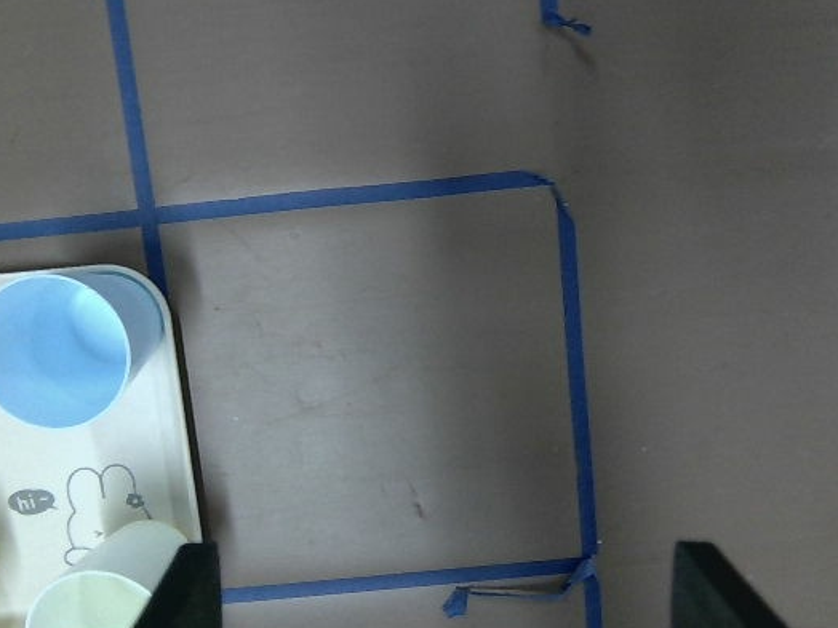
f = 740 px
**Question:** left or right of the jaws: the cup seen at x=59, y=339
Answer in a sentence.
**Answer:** I'm going with left.

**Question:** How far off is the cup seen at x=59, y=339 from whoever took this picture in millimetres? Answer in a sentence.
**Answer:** Its depth is about 422 millimeters.

